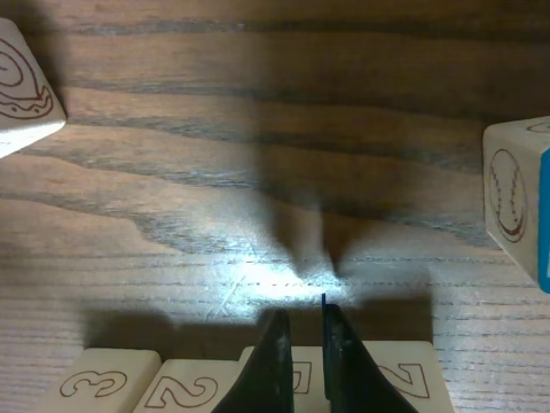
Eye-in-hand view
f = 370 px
Input: I want to know how far the spot at pixel (497,114) is from the camera.
Options: 8.8 cm | 5.9 cm
Output: 8.8 cm
Input: Which one is more distant from the lens: the spot at pixel (88,77) or the spot at pixel (159,369)?
Options: the spot at pixel (88,77) | the spot at pixel (159,369)
Output: the spot at pixel (159,369)
Input: Is the spot at pixel (165,143) farther from the camera than the spot at pixel (513,70), or is it the other way around?
Options: the spot at pixel (165,143) | the spot at pixel (513,70)
Output: the spot at pixel (165,143)
Input: Does the spot at pixel (254,178) sit beyond the 15 cm mark from the camera?
Options: No | Yes
Output: No
Input: What's the spatial distance between the spot at pixel (165,143) and the spot at pixel (88,77)?
Options: 1.4 cm | 2.7 cm
Output: 2.7 cm
Input: Between the spot at pixel (159,369) and the spot at pixel (497,114), what's the distance?
Options: 12.9 cm | 18.2 cm
Output: 12.9 cm
Input: Please tell me the depth of the spot at pixel (423,304) as seen from the camera.
Options: 10.7 cm | 20.9 cm
Output: 10.7 cm
Input: Taking depth into account, what's the distance between the spot at pixel (513,70) and the spot at pixel (254,178)?
Options: 7.0 cm | 3.6 cm
Output: 7.0 cm
